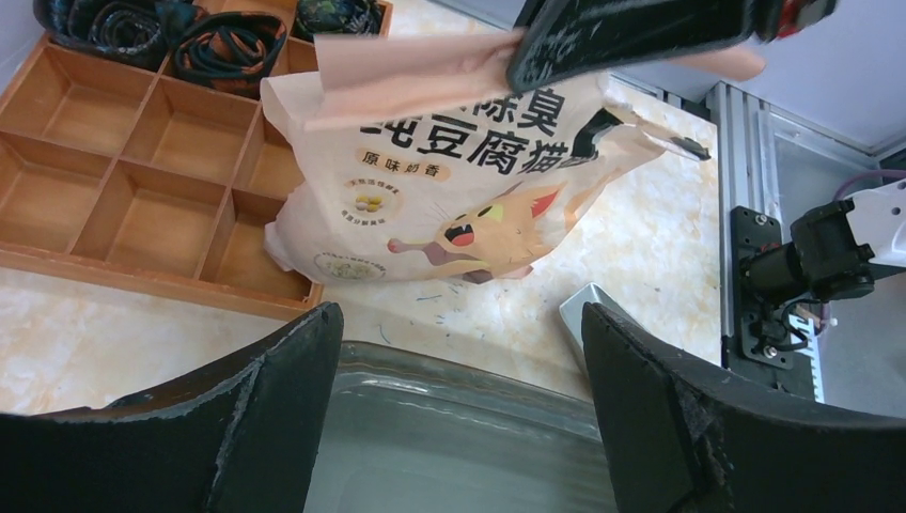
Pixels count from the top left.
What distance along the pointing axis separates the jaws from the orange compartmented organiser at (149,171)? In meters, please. Approximately 0.20m.
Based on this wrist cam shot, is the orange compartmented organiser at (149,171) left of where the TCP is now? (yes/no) yes
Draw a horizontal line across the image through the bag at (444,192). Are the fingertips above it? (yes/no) No.
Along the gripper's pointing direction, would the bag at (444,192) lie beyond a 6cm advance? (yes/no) yes
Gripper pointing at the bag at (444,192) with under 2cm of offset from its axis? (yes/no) no
